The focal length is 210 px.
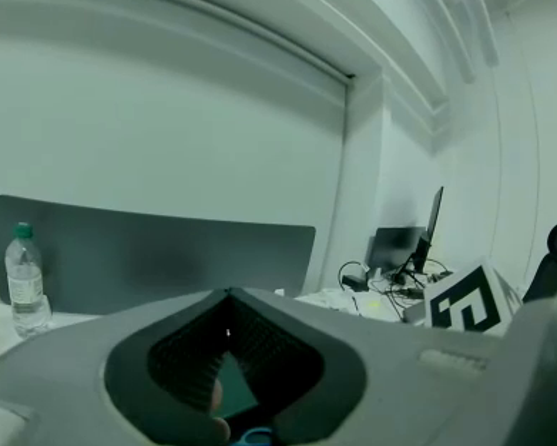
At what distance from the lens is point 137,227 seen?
0.379m

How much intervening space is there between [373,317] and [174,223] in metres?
0.685

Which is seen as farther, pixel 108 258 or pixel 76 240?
pixel 108 258

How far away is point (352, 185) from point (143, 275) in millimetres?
1024

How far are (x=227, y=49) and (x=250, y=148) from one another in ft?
1.369

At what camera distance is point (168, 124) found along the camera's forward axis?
1.952 feet

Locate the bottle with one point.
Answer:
(26,278)

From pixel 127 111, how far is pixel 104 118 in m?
0.077

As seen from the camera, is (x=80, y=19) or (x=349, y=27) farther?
(x=349, y=27)

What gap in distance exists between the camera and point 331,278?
46.99 inches

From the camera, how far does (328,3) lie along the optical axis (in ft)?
2.232

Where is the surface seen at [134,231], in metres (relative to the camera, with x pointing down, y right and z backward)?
(0.027, -0.289, -0.377)

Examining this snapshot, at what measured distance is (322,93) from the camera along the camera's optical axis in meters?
0.995

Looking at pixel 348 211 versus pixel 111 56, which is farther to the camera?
pixel 348 211

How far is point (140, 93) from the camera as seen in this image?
0.511m

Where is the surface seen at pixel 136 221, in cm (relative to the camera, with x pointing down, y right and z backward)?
(0.6, -28.4, -37.4)

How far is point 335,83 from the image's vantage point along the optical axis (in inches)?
41.14

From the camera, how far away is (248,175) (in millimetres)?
823
